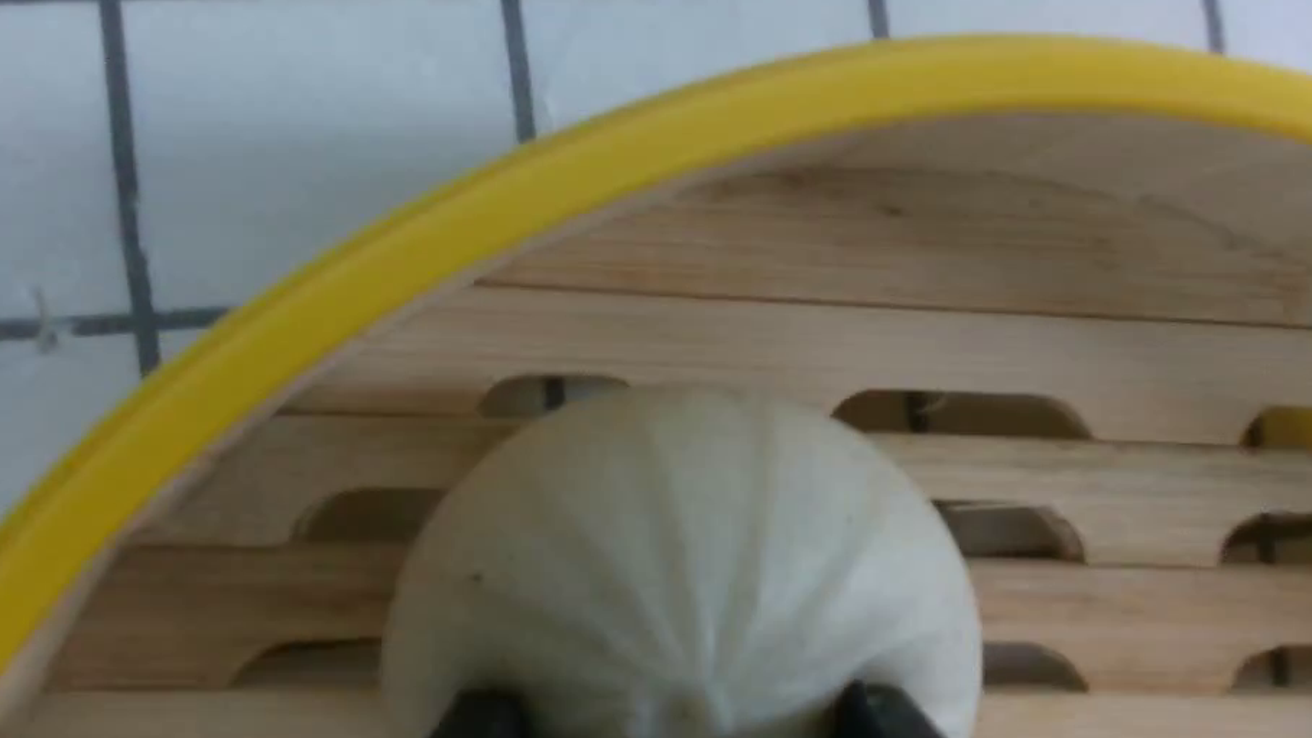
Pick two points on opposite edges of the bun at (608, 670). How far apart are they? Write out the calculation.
True size ≈ 5.5 cm
Edges: (380, 670), (981, 670)
Apparent size = 981 − 380 = 601 px
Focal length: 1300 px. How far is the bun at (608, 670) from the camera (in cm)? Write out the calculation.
Distance = focal length × true size / apparent size = 1300 × 5.5 / 601 = 11.9 cm
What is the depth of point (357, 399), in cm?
14.2
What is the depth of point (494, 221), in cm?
11.5
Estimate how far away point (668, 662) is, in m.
0.107
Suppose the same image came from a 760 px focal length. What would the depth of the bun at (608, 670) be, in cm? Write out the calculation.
Distance = focal length × true size / apparent size = 760 × 5.5 / 601 = 7.0 cm
